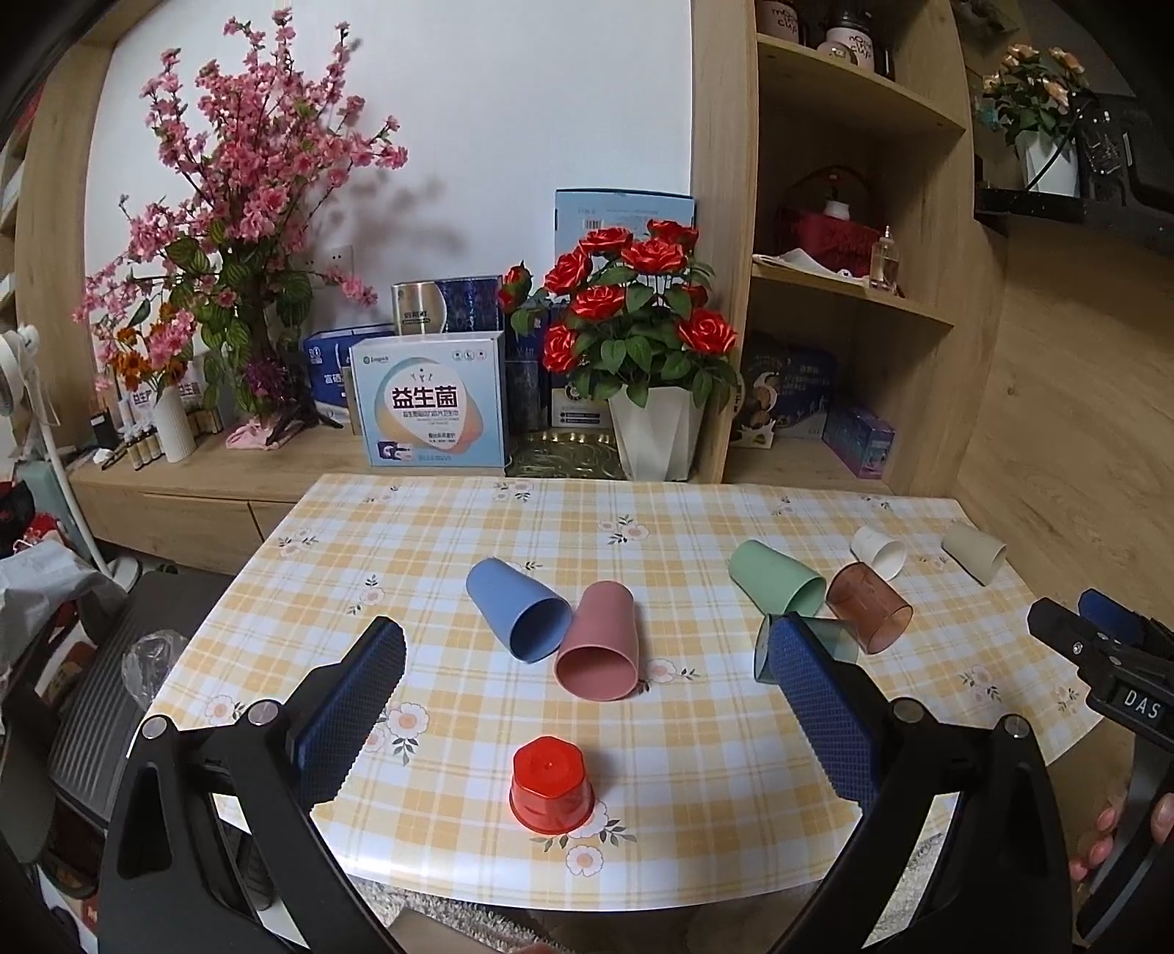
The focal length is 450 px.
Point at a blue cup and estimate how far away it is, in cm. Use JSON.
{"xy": [536, 627], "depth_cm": 43.4}
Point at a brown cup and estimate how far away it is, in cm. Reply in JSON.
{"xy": [862, 597], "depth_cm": 40.6}
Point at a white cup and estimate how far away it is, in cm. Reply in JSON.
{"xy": [874, 548], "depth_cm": 48.9}
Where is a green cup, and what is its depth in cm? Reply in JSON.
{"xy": [776, 581], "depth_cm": 43.1}
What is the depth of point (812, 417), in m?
0.930
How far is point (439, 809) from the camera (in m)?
0.268
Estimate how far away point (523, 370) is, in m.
0.847
